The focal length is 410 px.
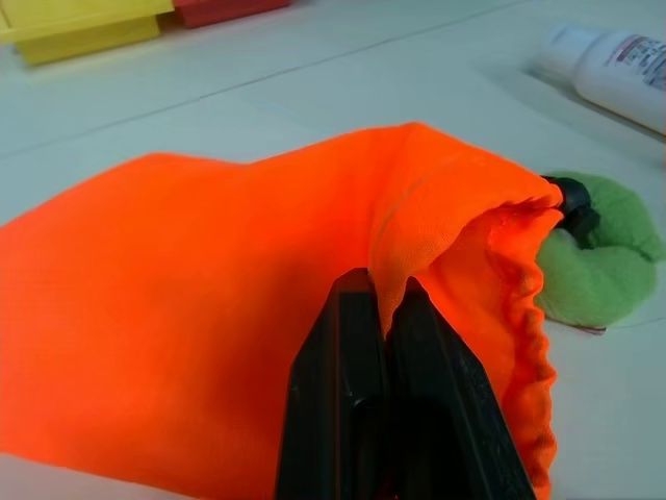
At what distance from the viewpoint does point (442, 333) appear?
0.068 meters

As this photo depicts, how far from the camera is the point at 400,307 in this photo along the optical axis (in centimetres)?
7.2

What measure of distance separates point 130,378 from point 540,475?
0.105 metres

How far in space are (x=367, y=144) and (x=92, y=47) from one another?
0.286m

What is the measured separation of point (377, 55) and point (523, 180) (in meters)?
0.251

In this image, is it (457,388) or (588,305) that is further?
(588,305)

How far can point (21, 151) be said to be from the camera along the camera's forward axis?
9.21 inches

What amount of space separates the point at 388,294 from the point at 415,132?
0.061 m

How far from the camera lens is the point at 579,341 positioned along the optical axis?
0.470 ft

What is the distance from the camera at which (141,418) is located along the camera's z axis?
109 mm

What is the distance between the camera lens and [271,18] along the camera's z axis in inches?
13.73

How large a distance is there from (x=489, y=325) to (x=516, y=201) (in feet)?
0.121

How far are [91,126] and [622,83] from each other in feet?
1.033

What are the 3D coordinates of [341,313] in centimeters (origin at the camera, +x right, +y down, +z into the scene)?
(0.2, 1.1, 7.1)

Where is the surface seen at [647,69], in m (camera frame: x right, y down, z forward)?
(0.173, -0.100, 0.222)

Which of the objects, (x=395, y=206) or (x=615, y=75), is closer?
(x=395, y=206)

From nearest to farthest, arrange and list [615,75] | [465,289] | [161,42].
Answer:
[465,289]
[615,75]
[161,42]

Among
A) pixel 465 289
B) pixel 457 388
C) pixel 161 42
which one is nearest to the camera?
pixel 457 388

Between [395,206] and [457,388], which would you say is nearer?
[457,388]

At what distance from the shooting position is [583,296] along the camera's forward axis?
5.06 inches

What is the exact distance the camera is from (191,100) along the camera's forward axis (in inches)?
10.46

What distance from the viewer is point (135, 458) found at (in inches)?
4.16

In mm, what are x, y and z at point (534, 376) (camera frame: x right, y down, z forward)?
(49, 30, 98)
